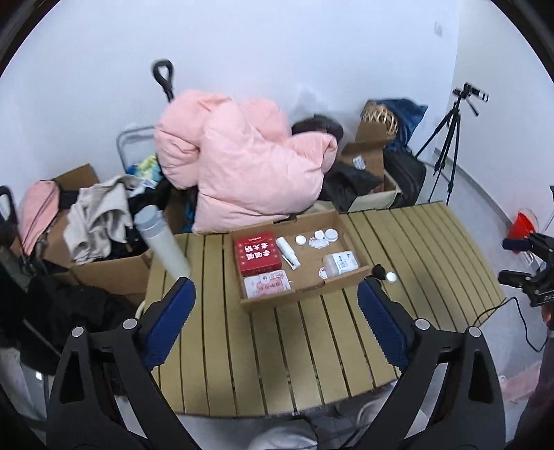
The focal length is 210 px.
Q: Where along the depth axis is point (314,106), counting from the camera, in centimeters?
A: Close to 90.1 centimeters.
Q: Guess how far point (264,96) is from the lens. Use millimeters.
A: Around 853 millimeters.
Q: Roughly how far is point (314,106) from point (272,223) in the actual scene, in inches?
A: Roughly 26.4 inches in a straight line.
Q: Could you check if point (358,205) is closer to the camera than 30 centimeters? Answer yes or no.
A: No
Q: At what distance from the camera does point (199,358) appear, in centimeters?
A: Somewhere near 37.6 centimeters.
